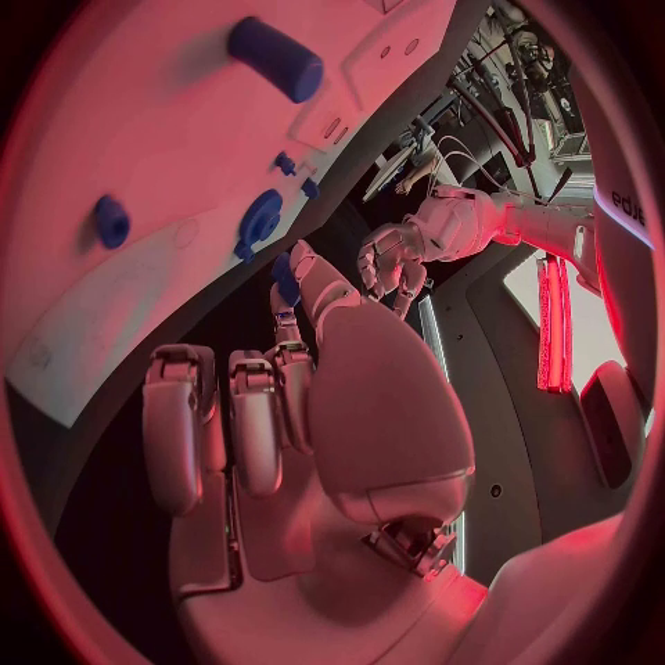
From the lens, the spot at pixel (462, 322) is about 78 in away.
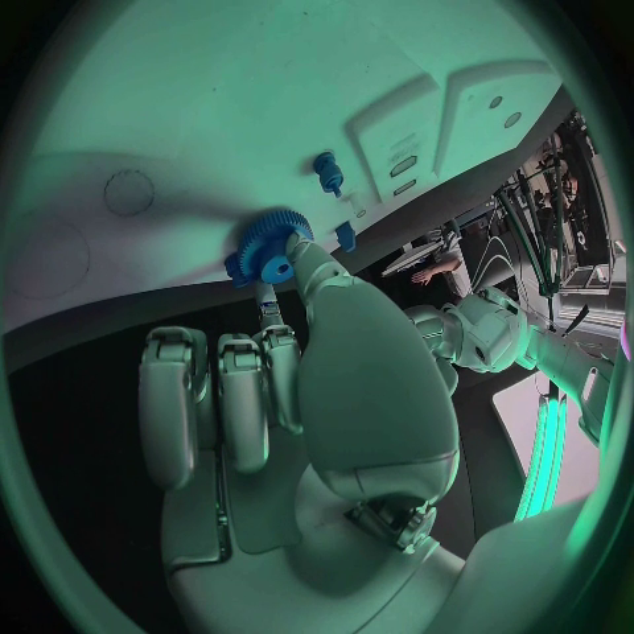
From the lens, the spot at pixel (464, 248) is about 42 in away.
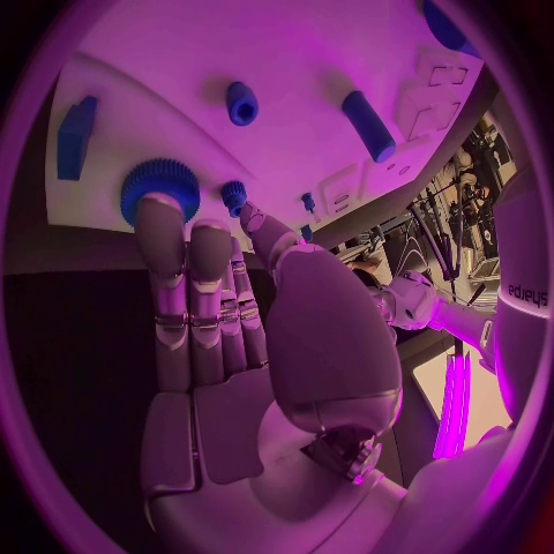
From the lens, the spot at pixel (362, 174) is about 7 in away.
